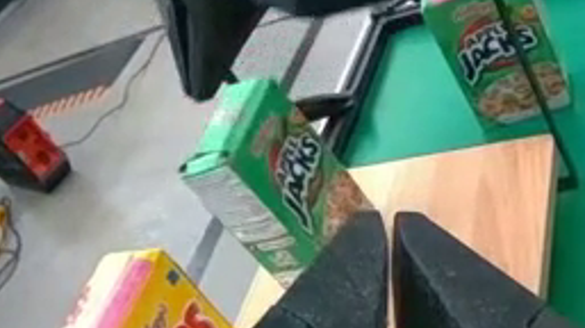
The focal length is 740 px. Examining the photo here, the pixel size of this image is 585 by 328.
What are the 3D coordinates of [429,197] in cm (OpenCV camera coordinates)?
(8.9, 2.1, 47.8)

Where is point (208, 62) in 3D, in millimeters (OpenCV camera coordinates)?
(-41, -50, 364)

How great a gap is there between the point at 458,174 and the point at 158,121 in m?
2.624

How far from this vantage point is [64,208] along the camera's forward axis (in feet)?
9.363

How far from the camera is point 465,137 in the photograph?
1.885 feet

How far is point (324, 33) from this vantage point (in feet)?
9.280

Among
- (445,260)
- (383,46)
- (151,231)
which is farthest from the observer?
(151,231)

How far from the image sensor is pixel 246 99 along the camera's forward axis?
435 mm

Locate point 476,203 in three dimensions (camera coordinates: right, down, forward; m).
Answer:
(0.114, 0.024, 0.453)

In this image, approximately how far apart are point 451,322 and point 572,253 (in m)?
0.404

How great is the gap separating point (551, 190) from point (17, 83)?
428.3 centimetres

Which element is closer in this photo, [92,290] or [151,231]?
[92,290]

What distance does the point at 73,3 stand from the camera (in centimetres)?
499.8

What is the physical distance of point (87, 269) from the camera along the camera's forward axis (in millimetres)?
2458

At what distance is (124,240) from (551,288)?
216.8 cm

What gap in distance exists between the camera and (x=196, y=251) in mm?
2216

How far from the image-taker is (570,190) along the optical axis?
1.576ft

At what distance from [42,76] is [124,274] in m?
4.085

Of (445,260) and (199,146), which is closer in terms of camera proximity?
(445,260)

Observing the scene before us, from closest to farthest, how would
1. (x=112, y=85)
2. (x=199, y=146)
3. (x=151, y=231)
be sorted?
(x=199, y=146) → (x=151, y=231) → (x=112, y=85)

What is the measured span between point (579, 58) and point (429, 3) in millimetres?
149

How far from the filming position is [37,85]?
4.090 metres

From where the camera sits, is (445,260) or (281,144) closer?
(445,260)
